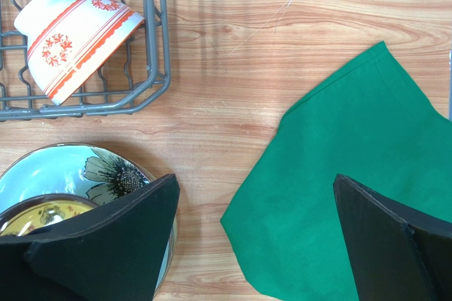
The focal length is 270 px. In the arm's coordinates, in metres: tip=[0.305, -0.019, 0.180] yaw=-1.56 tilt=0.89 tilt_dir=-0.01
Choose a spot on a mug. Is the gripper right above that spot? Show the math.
Mug: pixel (75, 29)
Going straight down, the gripper lands at: (253, 165)
Gap right in the picture ≈ -0.135 m
Gap up in the picture ≈ 0.107 m
Picture right, in the arm's axes = (cos(yaw), sin(yaw)) = (cos(-1.56), sin(-1.56)) = (0.011, -1.000)
Picture up, in the arm's axes = (-sin(yaw), cos(yaw)) = (1.000, 0.011)
Move = gap right * picture right + gap up * picture up = -0.135 * (0.011, -1.000) + 0.107 * (1.000, 0.011) = (0.106, 0.136) m
Target = tip + move = (0.305, -0.019) + (0.106, 0.136) = (0.411, 0.117) m
Length of the move = sqrt(0.106^2 + 0.136^2) = 0.172 m
Lined up (within 0.02 m)? 0.172 >= 0.02, so no
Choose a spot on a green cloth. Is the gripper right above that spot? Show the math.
Green cloth: pixel (365, 131)
Going straight down, the gripper lands at: (253, 165)
Gap right in the picture ≈ 0.121 m
Gap up in the picture ≈ 0.037 m
Picture right, in the arm's axes = (cos(yaw), sin(yaw)) = (cos(-1.56), sin(-1.56)) = (0.011, -1.000)
Picture up, in the arm's axes = (-sin(yaw), cos(yaw)) = (1.000, 0.011)
Move = gap right * picture right + gap up * picture up = 0.121 * (0.011, -1.000) + 0.037 * (1.000, 0.011) = (0.038, -0.121) m
Target = tip + move = (0.305, -0.019) + (0.038, -0.121) = (0.343, -0.140) m
Length of the move = sqrt(0.038^2 + (-0.121)^2) = 0.127 m
Lined up (within 0.02 m)? 0.127 >= 0.02, so no
